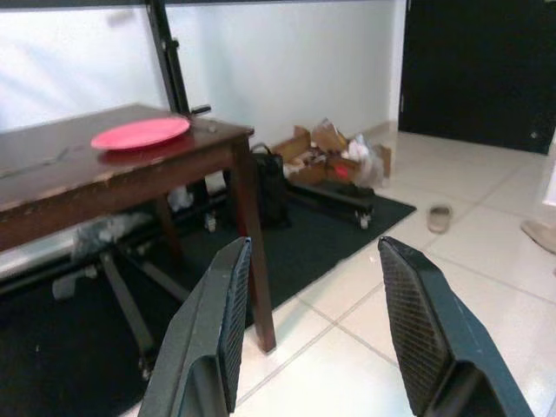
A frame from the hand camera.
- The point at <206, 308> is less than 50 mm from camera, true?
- No.
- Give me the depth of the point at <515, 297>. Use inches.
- Estimated at 42.5 in.
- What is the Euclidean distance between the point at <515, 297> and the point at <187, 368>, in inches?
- ~50.6 in
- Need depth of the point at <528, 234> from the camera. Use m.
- Its depth is about 1.340 m.
